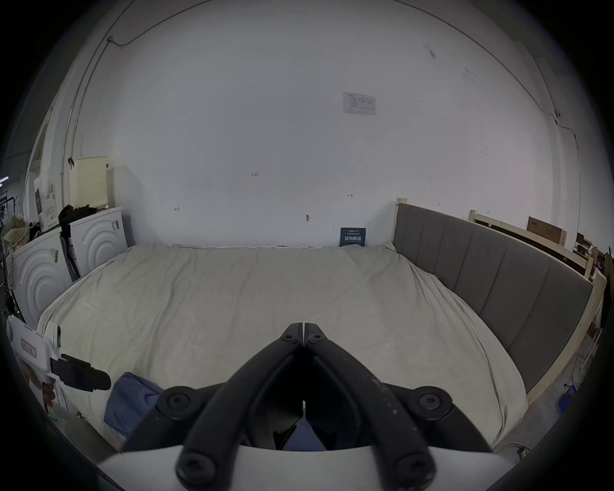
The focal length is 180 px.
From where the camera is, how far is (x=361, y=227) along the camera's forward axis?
1.20 metres

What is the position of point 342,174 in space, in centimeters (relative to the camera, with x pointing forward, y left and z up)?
(108.4, -22.7, 45.7)

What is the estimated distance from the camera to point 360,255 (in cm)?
99.9

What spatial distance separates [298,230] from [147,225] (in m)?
1.30

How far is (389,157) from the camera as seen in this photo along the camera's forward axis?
3.432ft

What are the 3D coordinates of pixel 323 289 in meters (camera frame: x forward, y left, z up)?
(0.660, -0.061, -0.163)

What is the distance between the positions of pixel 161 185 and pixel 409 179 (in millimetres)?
1849

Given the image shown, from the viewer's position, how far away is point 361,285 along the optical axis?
671 millimetres

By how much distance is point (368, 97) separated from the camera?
0.91 m

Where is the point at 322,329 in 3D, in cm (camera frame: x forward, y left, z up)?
(46.7, -4.2, -23.0)

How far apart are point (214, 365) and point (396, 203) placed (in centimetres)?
127.5

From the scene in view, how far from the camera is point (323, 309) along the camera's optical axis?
548 millimetres

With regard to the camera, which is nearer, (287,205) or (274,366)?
(274,366)

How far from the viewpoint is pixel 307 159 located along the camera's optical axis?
1052 millimetres

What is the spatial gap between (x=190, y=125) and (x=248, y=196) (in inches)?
28.37

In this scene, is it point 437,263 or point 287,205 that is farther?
point 287,205

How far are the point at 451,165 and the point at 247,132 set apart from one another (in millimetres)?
1522

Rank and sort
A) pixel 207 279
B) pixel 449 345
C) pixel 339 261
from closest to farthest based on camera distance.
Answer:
pixel 449 345 → pixel 207 279 → pixel 339 261

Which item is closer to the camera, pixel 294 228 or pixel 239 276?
pixel 239 276

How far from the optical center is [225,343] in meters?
0.40

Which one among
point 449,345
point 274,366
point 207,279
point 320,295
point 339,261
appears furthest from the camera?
point 339,261

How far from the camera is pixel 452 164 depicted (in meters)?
1.03

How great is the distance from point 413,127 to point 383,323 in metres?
1.29
